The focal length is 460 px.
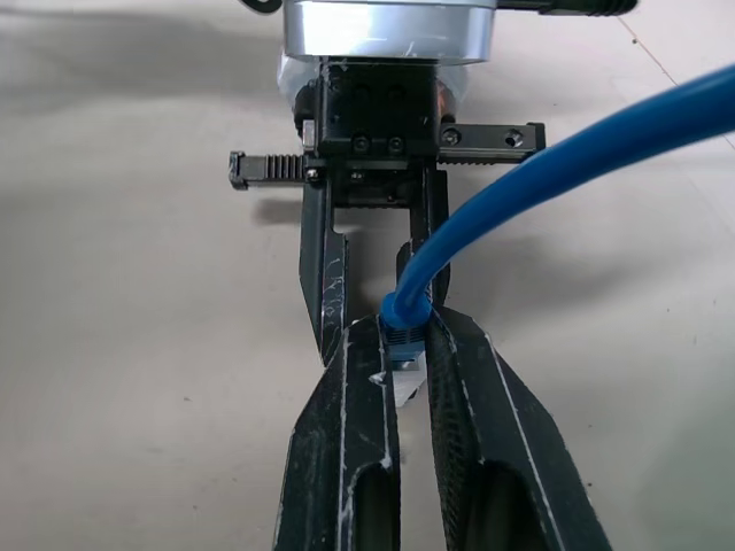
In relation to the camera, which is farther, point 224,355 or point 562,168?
point 224,355

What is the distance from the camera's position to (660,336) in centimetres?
16.3

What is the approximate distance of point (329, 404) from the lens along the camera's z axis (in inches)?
2.65

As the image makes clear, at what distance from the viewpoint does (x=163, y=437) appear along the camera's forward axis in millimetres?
133

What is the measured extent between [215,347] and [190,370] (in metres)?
0.01

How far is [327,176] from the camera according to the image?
0.14m

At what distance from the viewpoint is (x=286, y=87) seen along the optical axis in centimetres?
15.1

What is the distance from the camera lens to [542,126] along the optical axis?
0.15 m

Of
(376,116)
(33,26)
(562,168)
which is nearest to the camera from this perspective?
(562,168)

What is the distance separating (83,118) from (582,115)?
0.762 ft

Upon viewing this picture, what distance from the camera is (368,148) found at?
12.8 cm

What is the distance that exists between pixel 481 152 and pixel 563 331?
0.07 meters

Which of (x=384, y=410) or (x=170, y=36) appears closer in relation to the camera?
(x=384, y=410)

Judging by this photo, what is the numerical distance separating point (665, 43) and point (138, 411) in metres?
0.33

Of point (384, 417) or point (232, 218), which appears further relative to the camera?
point (232, 218)

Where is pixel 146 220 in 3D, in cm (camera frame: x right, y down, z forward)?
(-8.1, -2.0, 17.0)

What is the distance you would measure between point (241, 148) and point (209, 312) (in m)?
0.08

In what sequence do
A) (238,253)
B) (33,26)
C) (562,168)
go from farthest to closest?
(33,26), (238,253), (562,168)

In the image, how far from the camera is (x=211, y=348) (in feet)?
0.48

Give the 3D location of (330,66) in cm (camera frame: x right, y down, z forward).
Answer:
(-0.8, -5.7, 12.4)

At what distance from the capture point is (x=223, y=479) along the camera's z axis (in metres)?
0.13

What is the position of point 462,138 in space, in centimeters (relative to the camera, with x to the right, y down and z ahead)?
(3.2, -4.4, 14.5)
